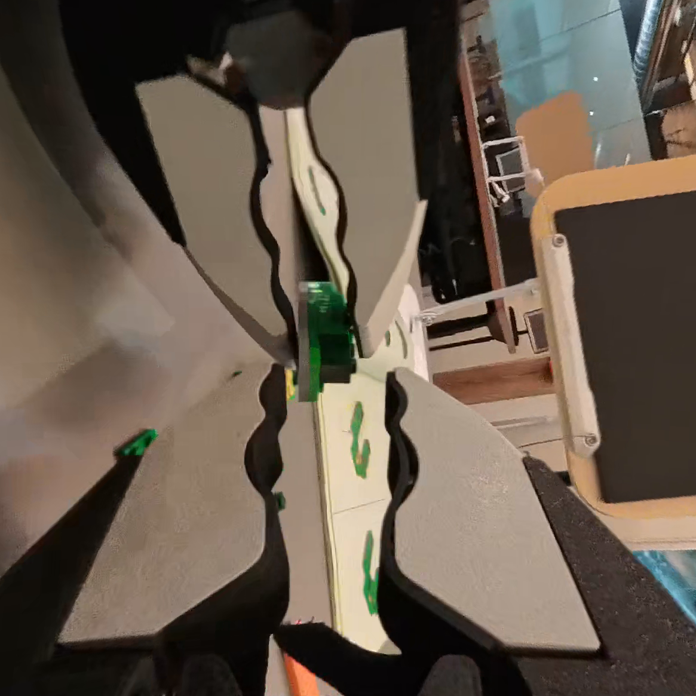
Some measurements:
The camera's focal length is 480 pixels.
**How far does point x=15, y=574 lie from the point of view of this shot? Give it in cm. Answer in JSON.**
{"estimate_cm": 6}

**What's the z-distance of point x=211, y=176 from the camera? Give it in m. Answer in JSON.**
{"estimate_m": 0.14}

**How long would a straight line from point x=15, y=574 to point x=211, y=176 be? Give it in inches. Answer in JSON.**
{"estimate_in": 4}

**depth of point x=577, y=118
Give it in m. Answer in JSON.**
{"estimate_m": 1.89}

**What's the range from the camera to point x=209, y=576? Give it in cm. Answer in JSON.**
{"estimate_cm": 7}

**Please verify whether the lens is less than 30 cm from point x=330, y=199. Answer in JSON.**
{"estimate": false}

